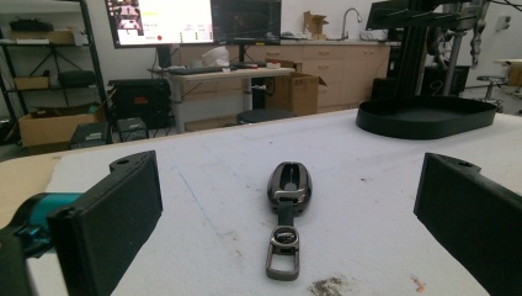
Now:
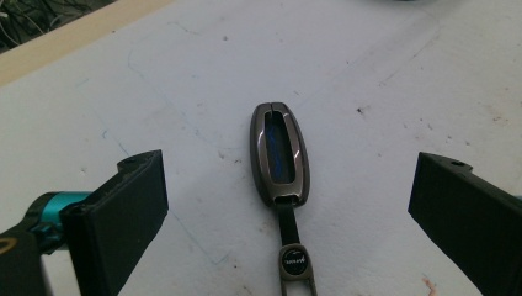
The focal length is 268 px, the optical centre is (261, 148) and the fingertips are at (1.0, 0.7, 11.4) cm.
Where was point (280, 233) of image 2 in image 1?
[277, 224]
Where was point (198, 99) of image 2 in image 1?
[242, 162]
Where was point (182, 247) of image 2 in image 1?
[197, 222]
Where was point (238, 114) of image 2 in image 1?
[267, 170]
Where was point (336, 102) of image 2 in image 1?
[344, 174]
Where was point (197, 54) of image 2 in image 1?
[249, 146]
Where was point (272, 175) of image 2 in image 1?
[281, 187]
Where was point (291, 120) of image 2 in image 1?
[304, 169]
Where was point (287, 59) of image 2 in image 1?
[311, 153]
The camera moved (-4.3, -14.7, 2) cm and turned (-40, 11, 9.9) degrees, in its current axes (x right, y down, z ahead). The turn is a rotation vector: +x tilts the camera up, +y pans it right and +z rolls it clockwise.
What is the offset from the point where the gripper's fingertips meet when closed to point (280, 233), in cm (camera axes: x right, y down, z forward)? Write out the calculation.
Match in image 1: (277, 224)
Lens distortion: small
Corrected for the turn = (277, 224) rotated by (40, -11, -9.9) degrees = (219, 29)
Shift in y = 29 - 233 = -204 px
Pixels from centre = 29 - 148 = -119 px
Depth = (focal length · move down - pixels from centre · move ahead) / shift = (268 · (-14.7) - (-119) · 2) / (-204) = (-3939.6 - (-238)) / (-204) = -3701.6 / (-204) = 18.1 cm
Right of the camera = (x - centre x) · depth / focal length = (280 - 261) · 18.1 / 268 = 1.3 cm
Down from the camera = (y - centre y) · depth / focal length = (233 - 148) · 18.1 / 268 = 5.7 cm
From the fingertips = (right, down, depth) - fingertips = (1.3, 5.7, 18.1) - (1.0, 0.7, 11.4) = (0.3, 5.0, 6.7) cm
Would closing now pinch that exact spot? no
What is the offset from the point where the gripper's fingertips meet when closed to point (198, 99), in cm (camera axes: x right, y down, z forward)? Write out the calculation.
Match in image 1: (242, 162)
Lens distortion: small
Corrected for the turn = (242, 162) rotated by (40, -11, -9.9) degrees = (159, -47)
Shift in y = -47 - 99 = -146 px
Pixels from centre = -47 - 148 = -195 px
Depth = (focal length · move down - pixels from centre · move ahead) / shift = (268 · (-14.7) - (-195) · 2) / (-146) = (-3939.6 - (-390)) / (-146) = -3549.6 / (-146) = 24.3 cm
Right of the camera = (x - centre x) · depth / focal length = (198 - 261) · 24.3 / 268 = -5.7 cm
Down from the camera = (y - centre y) · depth / focal length = (99 - 148) · 24.3 / 268 = -4.4 cm
From the fingertips = (right, down, depth) - fingertips = (-5.7, -4.4, 24.3) - (1.0, 0.7, 11.4) = (-6.7, -5.1, 12.9) cm
Would closing now pinch that exact spot? no
